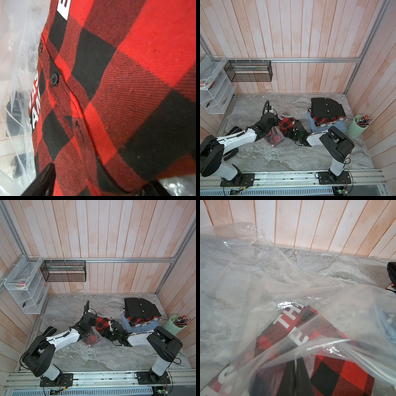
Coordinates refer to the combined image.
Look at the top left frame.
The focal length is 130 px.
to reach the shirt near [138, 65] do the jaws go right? yes
